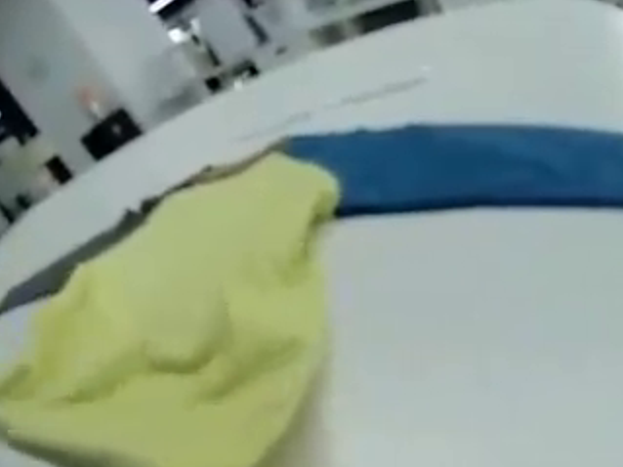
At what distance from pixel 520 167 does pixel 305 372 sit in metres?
0.20

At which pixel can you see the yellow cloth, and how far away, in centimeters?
[176, 342], 22.7 centimeters

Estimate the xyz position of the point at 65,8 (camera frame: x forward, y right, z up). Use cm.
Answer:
(225.8, -159.7, 173.6)

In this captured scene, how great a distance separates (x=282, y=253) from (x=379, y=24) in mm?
3354

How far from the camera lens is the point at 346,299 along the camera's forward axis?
0.730ft

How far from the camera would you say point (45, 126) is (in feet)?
9.25

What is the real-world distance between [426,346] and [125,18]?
3.50 metres

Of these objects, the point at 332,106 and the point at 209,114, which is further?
the point at 209,114

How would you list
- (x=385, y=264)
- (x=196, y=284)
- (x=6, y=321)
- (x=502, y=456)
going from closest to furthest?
1. (x=502, y=456)
2. (x=385, y=264)
3. (x=196, y=284)
4. (x=6, y=321)

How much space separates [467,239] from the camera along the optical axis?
0.22m

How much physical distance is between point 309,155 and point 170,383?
0.28 meters

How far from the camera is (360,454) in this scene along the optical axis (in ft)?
0.47

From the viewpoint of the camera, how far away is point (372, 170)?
1.080 feet

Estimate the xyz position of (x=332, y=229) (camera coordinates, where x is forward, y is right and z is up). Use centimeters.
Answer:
(29.0, 1.5, 0.3)

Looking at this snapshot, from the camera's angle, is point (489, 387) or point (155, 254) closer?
point (489, 387)

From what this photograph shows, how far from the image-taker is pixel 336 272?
247 mm

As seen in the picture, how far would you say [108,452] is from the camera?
0.16 metres

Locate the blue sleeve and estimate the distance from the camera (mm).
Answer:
(530, 170), 246 mm

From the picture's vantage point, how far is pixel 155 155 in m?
0.88
